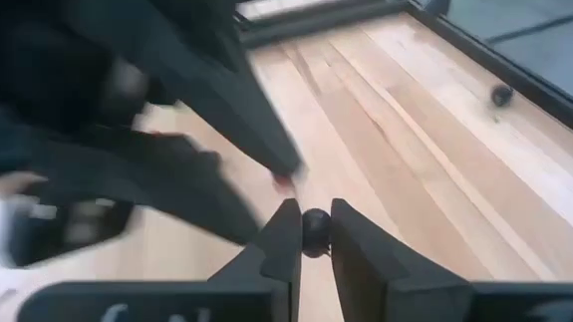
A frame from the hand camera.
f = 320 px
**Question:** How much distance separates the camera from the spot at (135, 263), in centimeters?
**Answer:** 30.6 centimeters.

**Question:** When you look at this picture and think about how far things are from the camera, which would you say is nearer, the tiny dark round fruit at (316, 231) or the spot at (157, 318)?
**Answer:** The spot at (157, 318).

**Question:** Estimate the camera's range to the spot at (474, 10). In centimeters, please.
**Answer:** 225.5 centimeters.

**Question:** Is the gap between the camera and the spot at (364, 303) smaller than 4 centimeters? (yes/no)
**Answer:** No.

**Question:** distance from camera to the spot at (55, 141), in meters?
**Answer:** 0.114 meters.

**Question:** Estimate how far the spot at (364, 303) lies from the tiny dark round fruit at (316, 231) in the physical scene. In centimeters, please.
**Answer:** 3.4 centimeters.

